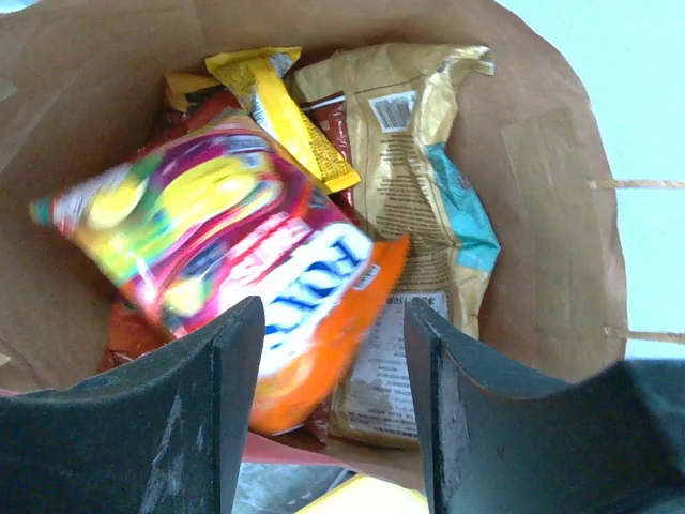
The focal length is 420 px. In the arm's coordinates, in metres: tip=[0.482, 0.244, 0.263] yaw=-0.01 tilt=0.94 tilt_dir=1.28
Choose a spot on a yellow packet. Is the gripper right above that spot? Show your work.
Yellow packet: pixel (253, 74)
Spot straight below the gripper: (297, 287)
Error right in the picture ~ -0.015 m
Error up in the picture ~ 0.130 m
Picture right, in the arm's axes = (cos(yaw), sin(yaw)) = (cos(-0.01), sin(-0.01)) = (1.000, -0.010)
Picture up, in the arm's axes = (-sin(yaw), cos(yaw)) = (0.010, 1.000)
Move = error right * picture right + error up * picture up = -0.015 * (1.000, -0.010) + 0.130 * (0.010, 1.000) = (-0.014, 0.130) m
Target = tip + move = (0.482, 0.244) + (-0.014, 0.130) = (0.468, 0.374) m
Length of the move = sqrt((-0.014)**2 + 0.130**2) = 0.131 m
Lined up (within 0.02 m)? 0.131 >= 0.02, so no
